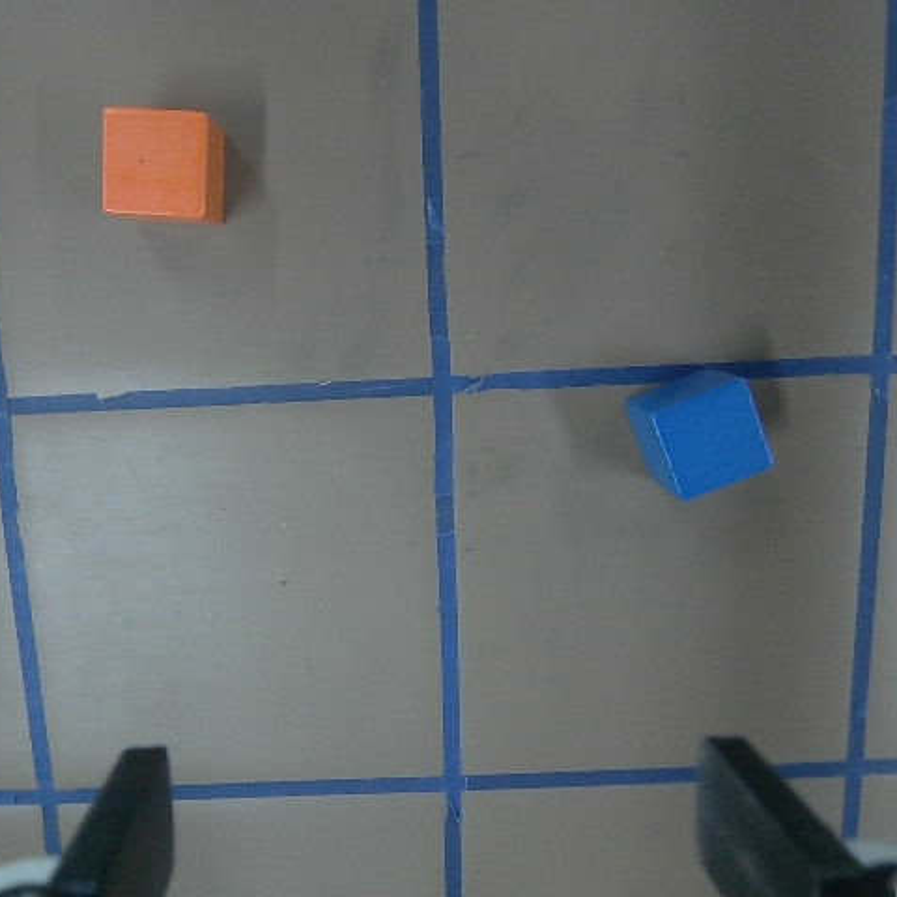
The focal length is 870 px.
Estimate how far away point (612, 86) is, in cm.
44.5
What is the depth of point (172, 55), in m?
0.446
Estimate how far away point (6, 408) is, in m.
0.481
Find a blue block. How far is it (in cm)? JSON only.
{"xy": [699, 428], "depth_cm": 42.3}
